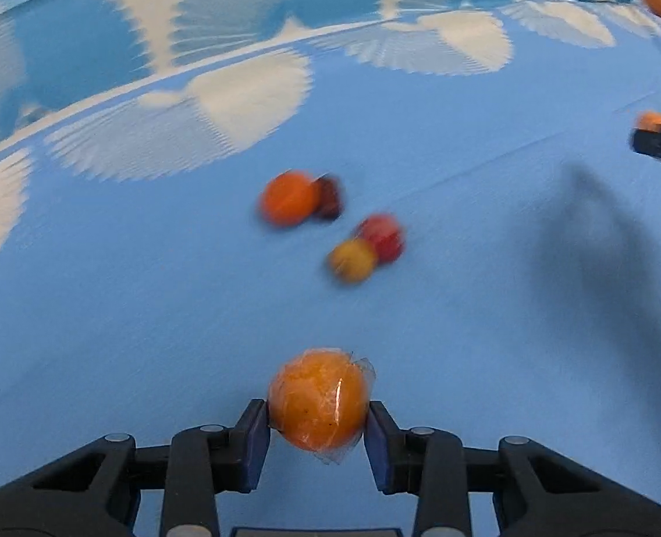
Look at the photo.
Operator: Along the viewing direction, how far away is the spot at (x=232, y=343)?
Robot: About 24.0 cm.
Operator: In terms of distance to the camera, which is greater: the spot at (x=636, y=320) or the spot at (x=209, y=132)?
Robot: The spot at (x=209, y=132).
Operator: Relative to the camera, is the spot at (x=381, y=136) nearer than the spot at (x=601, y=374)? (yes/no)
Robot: No.
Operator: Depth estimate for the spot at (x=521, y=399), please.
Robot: About 21.8 cm.
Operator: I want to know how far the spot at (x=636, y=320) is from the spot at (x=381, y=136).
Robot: About 24.4 cm.
